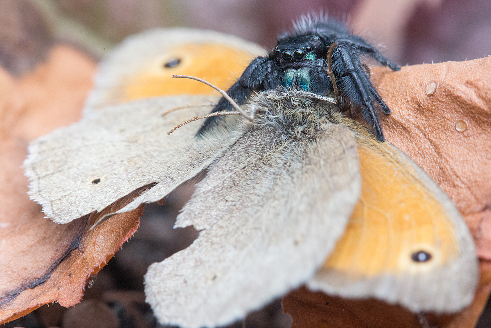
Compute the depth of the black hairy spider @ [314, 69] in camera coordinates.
0.03 metres
